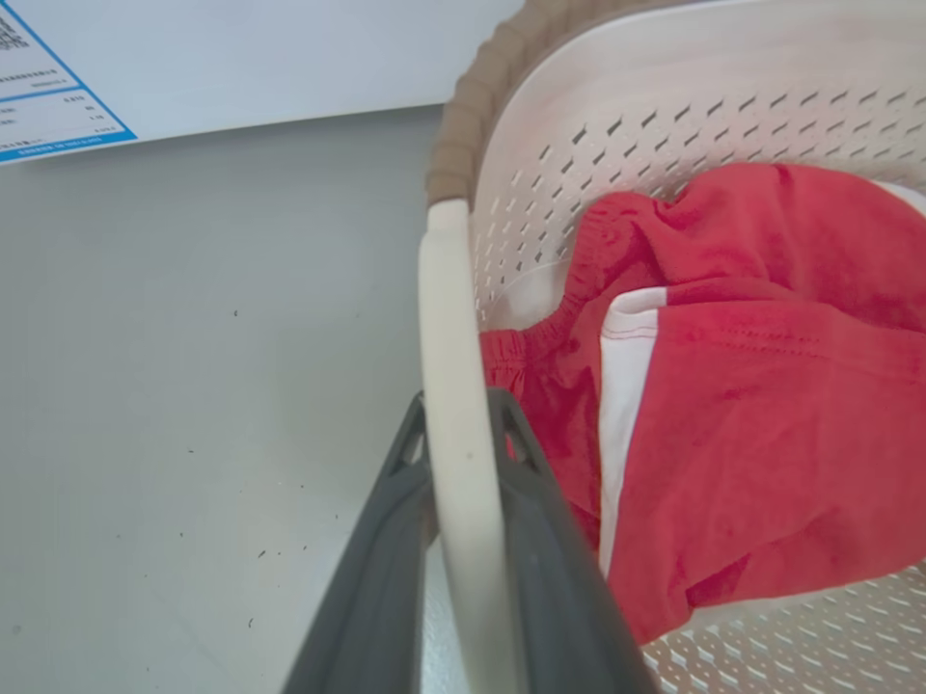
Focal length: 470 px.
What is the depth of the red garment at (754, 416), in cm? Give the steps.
Physical span ≈ 15.5 cm
Edge pixels: (702, 176), (793, 594)
Span in the image = √((793 - 702)² + (594 - 176)²) = 428 px
Depth = focal length × physical span / span in the image = 470 × 15.5 / 428 = 17.0 cm
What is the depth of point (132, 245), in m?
0.231
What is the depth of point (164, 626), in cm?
20.7
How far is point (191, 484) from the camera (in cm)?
21.9
